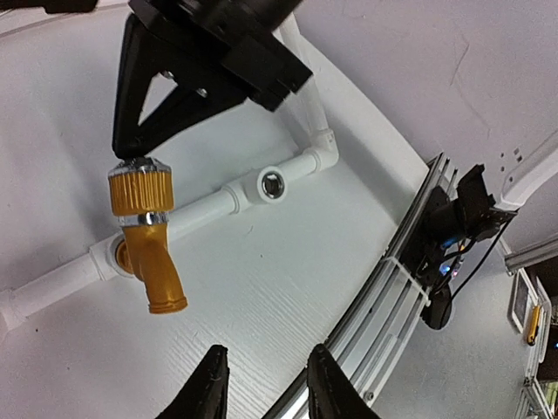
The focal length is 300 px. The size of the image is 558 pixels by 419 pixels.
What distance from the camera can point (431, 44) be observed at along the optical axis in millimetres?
424

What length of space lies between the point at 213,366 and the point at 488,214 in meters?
0.37

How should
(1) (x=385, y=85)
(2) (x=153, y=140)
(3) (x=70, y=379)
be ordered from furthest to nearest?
(1) (x=385, y=85) → (3) (x=70, y=379) → (2) (x=153, y=140)

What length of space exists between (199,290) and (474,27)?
1.853 ft

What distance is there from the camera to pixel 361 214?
0.40 metres

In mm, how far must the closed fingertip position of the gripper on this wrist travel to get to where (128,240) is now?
105

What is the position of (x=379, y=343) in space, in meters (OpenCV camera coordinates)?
(0.132, 0.170, 0.320)

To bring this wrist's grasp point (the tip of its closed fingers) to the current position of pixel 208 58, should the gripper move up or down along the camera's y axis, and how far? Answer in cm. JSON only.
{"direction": "up", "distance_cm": 11.8}

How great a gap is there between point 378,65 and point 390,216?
30.4 centimetres

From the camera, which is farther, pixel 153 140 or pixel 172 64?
pixel 153 140

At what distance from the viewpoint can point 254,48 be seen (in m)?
0.10

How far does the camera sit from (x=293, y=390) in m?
0.27

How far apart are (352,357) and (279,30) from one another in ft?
1.40

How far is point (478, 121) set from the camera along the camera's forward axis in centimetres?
44.5

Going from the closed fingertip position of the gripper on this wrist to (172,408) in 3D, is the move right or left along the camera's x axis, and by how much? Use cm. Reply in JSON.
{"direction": "left", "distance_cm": 2.4}

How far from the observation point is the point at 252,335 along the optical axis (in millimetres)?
279

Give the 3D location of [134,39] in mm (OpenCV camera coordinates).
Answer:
(-59, -71, 105)

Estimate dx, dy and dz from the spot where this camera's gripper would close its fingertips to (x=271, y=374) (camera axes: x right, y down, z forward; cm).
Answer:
(0.0, 12.2, 17.5)

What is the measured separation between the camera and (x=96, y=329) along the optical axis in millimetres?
221

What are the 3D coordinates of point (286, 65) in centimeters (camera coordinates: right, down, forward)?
(0.6, -5.8, 11.6)

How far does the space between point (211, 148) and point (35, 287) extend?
24.6 cm

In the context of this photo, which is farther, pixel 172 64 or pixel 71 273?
pixel 71 273

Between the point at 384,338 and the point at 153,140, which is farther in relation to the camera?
the point at 384,338

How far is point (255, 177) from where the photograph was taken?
28.9 cm

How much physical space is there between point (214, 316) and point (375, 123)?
430 millimetres

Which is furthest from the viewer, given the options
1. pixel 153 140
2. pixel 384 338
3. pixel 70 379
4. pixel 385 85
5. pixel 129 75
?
pixel 385 85

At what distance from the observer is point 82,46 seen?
0.33 meters
